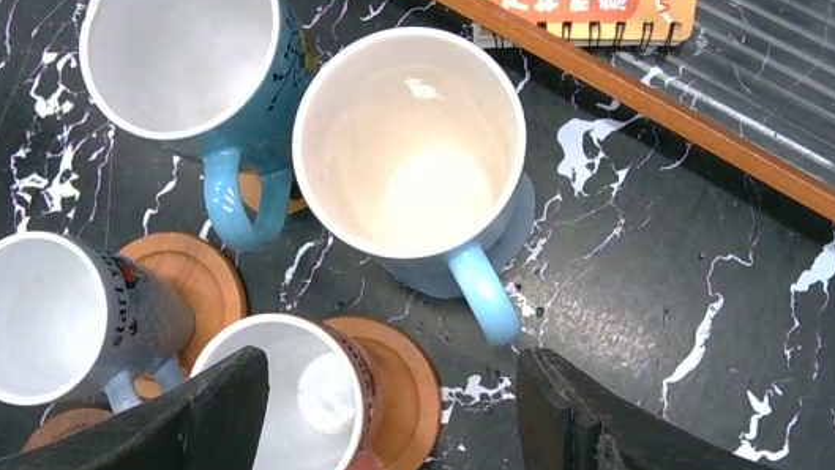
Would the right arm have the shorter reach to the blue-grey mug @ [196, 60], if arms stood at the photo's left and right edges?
No
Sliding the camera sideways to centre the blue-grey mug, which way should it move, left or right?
Left
